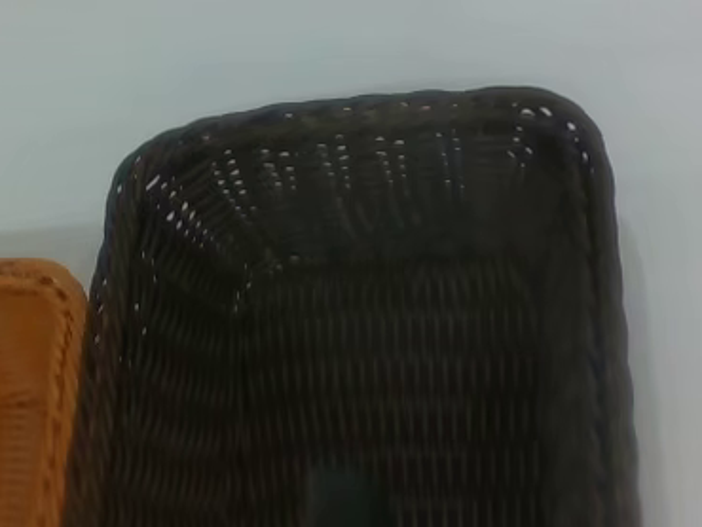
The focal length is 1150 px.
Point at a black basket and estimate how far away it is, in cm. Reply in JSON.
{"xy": [370, 285], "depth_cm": 53.3}
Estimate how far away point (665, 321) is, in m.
0.493
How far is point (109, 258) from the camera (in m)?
0.491
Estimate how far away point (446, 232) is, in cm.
52.3
